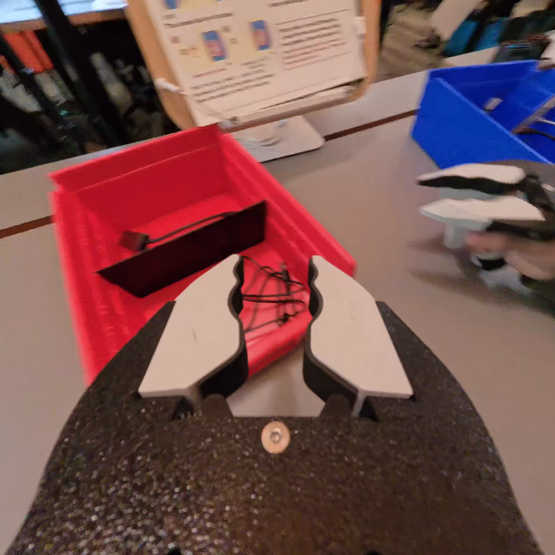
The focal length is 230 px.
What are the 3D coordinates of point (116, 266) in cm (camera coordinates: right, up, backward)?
(-16.1, 1.1, -23.3)

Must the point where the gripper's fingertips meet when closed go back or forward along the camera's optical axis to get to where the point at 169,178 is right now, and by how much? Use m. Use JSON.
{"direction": "forward", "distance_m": 0.191}

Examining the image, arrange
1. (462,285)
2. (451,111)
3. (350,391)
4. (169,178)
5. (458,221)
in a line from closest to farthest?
(350,391) → (458,221) → (462,285) → (169,178) → (451,111)

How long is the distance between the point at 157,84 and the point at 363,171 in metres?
0.338

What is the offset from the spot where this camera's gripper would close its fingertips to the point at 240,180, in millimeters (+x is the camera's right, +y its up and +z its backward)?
(-51, 126, -184)

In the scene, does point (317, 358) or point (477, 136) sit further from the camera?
point (477, 136)

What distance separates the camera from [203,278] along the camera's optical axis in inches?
4.11

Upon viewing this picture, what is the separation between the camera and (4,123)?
1413mm

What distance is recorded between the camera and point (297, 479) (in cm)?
4.3

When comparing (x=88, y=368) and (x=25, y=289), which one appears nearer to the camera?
(x=88, y=368)

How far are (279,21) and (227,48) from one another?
0.080 m

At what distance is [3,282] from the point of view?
31.1cm

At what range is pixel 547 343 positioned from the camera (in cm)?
26.2

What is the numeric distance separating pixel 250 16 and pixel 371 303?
0.394 metres

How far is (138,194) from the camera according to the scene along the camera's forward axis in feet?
1.070

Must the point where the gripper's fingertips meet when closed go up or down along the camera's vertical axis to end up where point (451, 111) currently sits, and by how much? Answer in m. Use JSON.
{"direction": "up", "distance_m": 0.254}

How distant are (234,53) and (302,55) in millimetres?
100

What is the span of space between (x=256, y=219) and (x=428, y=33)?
4.457 m

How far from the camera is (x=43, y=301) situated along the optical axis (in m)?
0.296

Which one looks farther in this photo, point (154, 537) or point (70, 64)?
point (70, 64)

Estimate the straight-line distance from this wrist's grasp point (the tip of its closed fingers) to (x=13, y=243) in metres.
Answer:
0.443

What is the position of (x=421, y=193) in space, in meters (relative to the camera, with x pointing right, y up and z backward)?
(0.244, 0.142, -0.394)

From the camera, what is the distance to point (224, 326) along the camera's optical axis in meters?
0.080

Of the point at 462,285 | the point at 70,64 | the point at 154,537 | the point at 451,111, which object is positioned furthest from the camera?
the point at 70,64

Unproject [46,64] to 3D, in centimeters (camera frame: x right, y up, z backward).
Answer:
(-203.9, 188.3, -206.0)

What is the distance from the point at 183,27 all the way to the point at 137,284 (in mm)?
300

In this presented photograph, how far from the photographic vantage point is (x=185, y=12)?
0.264 m
